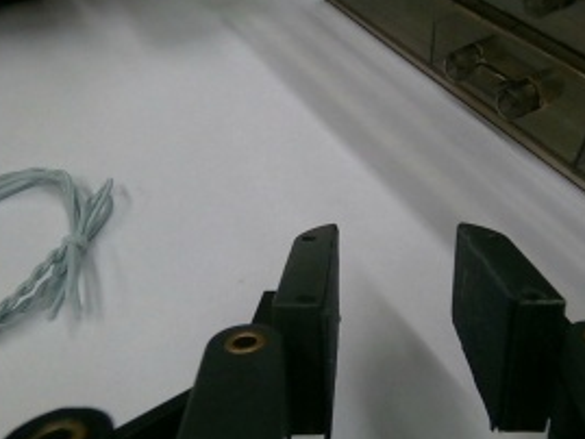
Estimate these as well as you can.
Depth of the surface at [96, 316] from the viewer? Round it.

roughly 14 cm

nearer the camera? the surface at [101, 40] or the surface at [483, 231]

the surface at [483, 231]

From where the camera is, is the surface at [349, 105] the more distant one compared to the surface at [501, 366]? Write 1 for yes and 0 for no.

1

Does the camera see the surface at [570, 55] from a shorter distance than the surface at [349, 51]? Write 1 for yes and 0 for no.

1

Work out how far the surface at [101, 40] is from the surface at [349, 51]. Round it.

roughly 11 cm

